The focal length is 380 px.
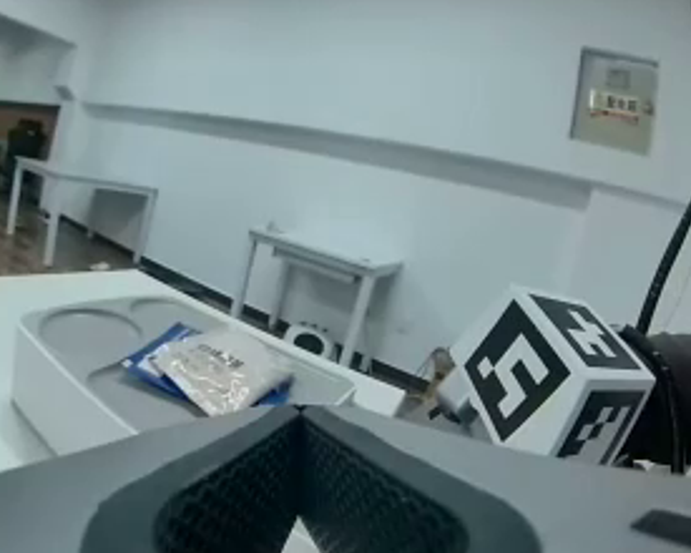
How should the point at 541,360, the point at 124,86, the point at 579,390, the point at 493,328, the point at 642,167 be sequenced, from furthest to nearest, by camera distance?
the point at 124,86
the point at 642,167
the point at 493,328
the point at 541,360
the point at 579,390

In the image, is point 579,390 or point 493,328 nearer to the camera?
point 579,390

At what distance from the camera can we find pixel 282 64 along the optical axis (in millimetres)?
2410

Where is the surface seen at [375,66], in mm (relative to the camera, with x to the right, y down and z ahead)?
(219, -1320, 2198)

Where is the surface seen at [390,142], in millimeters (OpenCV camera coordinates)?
(288, -811, 2231)

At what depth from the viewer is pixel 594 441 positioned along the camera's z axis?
0.161 meters

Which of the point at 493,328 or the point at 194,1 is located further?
the point at 194,1

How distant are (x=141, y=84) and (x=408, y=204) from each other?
2662 mm

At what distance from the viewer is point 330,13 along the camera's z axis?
2253 millimetres

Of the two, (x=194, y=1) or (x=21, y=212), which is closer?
(x=194, y=1)

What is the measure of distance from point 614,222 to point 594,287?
0.365 metres

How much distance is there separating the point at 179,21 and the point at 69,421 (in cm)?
363.4

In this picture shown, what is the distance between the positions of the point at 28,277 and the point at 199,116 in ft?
8.919

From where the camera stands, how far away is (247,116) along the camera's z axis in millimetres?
2545

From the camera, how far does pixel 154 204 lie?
303.3 cm

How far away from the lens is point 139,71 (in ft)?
9.526

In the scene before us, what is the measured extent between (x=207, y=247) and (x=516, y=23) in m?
2.648

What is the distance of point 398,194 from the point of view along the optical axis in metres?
2.322

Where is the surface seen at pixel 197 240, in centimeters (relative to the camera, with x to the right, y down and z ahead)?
(-118.5, -27.6, 289.4)

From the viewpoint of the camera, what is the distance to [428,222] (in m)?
2.278

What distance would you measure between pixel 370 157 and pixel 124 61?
2733mm

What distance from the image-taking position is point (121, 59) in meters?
2.975

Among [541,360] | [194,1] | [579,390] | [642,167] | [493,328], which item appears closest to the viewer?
[579,390]
